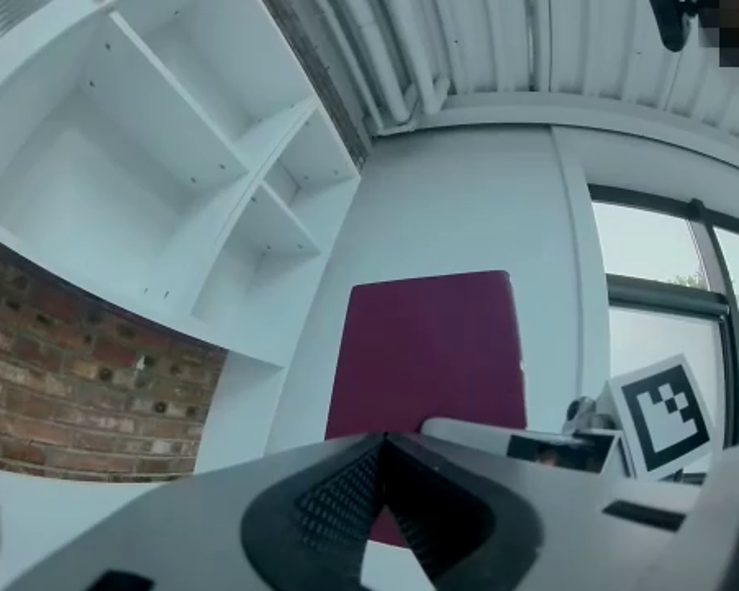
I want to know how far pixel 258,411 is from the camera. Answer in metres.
0.552
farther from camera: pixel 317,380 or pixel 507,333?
pixel 317,380
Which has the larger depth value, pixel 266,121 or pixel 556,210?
pixel 556,210
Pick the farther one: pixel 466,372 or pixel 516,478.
pixel 466,372
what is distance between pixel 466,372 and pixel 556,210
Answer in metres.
1.027
